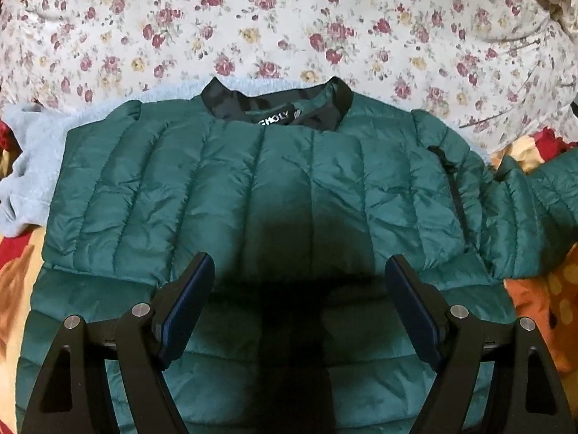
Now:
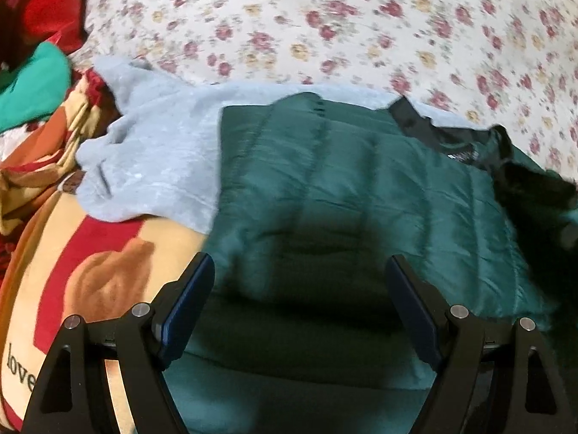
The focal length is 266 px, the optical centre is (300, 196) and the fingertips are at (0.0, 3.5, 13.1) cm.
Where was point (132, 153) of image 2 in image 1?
[28, 182]
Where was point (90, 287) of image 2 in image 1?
[3, 286]
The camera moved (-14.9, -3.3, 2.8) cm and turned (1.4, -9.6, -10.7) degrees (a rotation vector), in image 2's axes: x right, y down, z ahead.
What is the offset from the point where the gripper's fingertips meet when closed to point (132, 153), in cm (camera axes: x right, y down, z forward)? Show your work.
In image 1: (28, 182)
Lens distortion: too large to triangulate
Depth: about 27.2 cm
Right of the camera: about -20.3 cm
Down from the camera: about -5.2 cm
From the fingertips = (right, down, depth) - fingertips = (-20.3, -5.2, 27.2) - (0.0, 3.5, 13.1) = (-20.3, -8.7, 14.1) cm
Would the fingertips close on that exact spot? no
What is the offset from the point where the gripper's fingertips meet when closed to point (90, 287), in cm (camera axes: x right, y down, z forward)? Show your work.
In image 1: (3, 286)
Lens distortion: too large to triangulate
Depth: about 16.1 cm
Right of the camera: about -17.6 cm
Down from the camera: about 7.6 cm
From the fingertips = (right, down, depth) - fingertips = (-17.6, 7.6, 16.1) - (0.0, 3.5, 13.1) = (-17.6, 4.1, 3.0) cm
Would the fingertips close on that exact spot? no
